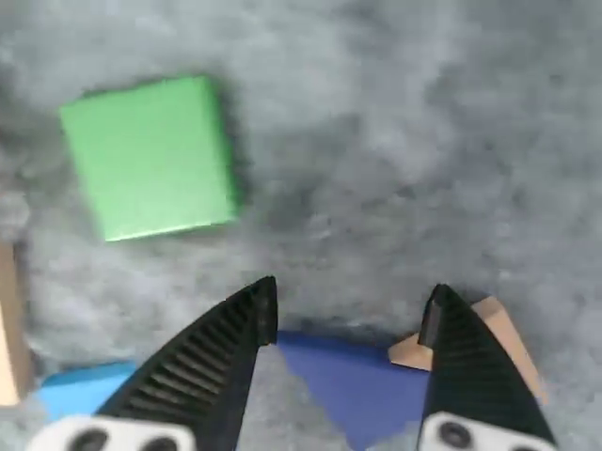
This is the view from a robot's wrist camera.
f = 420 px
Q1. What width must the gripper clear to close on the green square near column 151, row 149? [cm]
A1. 3.7 centimeters.

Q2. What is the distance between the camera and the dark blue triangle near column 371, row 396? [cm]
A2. 13.2 centimeters.

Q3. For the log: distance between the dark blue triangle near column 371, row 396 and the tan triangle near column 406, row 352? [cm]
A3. 1.9 centimeters.

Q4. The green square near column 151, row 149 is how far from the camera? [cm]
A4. 10.3 centimeters.

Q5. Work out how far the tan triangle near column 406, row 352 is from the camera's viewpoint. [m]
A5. 0.128 meters.

